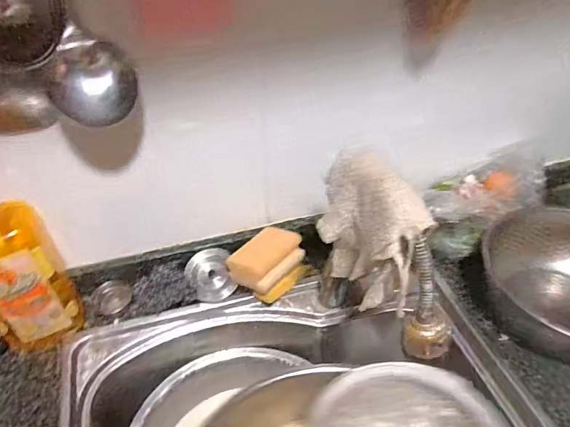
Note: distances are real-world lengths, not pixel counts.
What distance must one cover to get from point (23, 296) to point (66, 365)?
0.11m

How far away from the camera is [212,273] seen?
652mm

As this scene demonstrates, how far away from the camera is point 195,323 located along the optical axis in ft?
2.08

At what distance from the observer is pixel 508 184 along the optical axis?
698 millimetres

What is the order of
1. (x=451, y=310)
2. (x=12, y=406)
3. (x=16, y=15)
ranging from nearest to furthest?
(x=16, y=15), (x=12, y=406), (x=451, y=310)

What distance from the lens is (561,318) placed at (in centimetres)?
66.2

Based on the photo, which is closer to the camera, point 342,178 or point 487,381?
point 342,178

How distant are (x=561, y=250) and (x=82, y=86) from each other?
2.216 feet

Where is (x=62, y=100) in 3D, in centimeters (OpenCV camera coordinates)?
(-22.8, -11.4, 44.2)

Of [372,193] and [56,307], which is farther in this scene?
[56,307]

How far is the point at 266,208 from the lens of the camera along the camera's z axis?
0.69 meters

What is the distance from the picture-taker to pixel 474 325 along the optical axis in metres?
0.61

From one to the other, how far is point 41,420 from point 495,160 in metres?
0.74

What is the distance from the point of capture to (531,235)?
2.245ft

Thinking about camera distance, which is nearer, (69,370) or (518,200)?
(69,370)

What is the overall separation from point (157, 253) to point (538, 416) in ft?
1.78

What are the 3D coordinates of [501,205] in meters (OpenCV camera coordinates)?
(0.311, -0.009, 0.665)

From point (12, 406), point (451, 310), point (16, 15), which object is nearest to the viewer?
point (16, 15)

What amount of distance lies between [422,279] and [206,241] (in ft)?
1.14

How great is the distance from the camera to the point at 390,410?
42.5cm

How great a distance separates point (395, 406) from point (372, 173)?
0.753 ft

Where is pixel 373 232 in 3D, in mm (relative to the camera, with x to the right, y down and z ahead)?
(86, 21, 441)

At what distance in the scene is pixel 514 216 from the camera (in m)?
0.68
